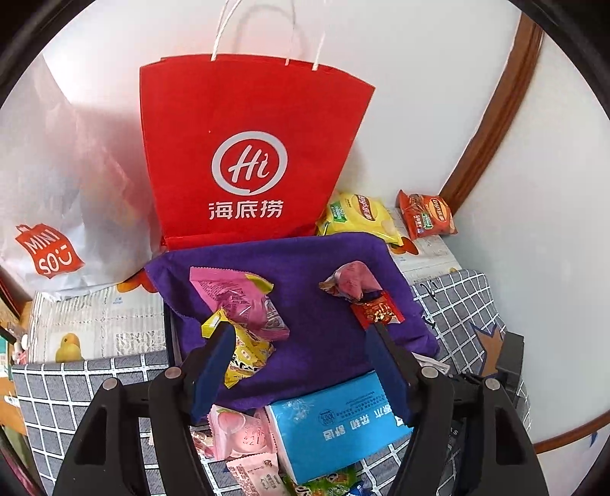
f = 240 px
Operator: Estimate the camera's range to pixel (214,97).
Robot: roughly 157 millimeters
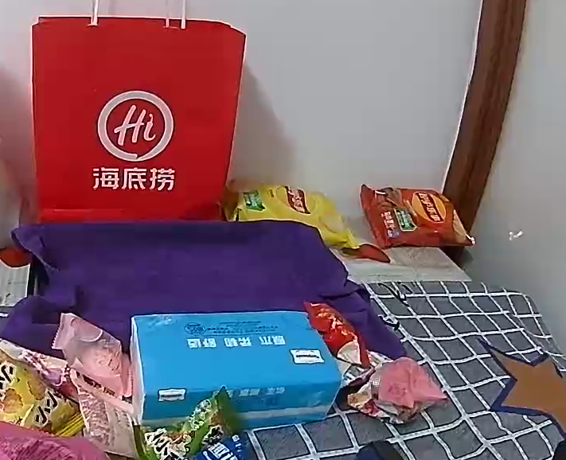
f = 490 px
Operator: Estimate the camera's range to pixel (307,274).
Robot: roughly 576 millimeters
